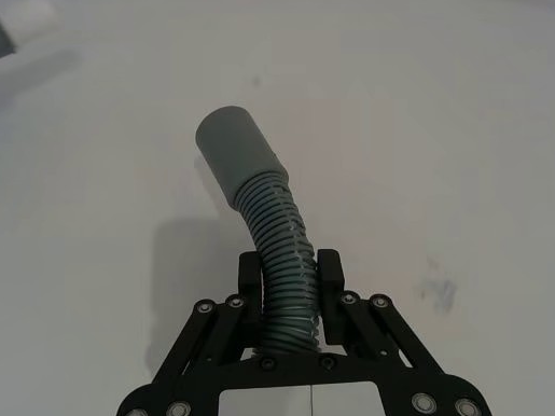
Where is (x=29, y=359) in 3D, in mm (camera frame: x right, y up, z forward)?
(-124, -76, 207)

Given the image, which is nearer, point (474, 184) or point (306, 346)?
point (306, 346)

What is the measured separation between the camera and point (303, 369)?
11.6 cm

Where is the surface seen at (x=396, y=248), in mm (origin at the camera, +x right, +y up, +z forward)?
(66, -23, 236)

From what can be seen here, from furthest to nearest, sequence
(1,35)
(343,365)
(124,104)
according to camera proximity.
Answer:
(124,104)
(1,35)
(343,365)

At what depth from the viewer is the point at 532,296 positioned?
22.8 cm

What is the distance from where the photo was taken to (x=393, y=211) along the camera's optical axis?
24.6 cm

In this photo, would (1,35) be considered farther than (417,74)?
No

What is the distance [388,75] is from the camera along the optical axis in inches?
11.81

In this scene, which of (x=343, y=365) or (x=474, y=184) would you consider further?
(x=474, y=184)

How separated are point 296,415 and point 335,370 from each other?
0.02 meters

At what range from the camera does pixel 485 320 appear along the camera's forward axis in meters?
0.22

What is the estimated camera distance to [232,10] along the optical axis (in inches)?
12.96

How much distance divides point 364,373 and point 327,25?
0.910ft

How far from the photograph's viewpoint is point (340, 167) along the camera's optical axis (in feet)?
0.86

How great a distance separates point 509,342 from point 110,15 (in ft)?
1.15

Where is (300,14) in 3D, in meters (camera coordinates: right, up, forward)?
(0.017, 0.148, 0.327)

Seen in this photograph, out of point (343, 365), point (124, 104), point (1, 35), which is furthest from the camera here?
point (124, 104)

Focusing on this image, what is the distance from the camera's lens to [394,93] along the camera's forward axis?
292 millimetres

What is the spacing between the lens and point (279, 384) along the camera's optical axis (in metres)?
0.11

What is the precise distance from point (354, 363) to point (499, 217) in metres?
0.17

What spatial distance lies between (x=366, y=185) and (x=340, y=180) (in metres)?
0.02

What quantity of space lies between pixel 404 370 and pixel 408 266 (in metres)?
0.12
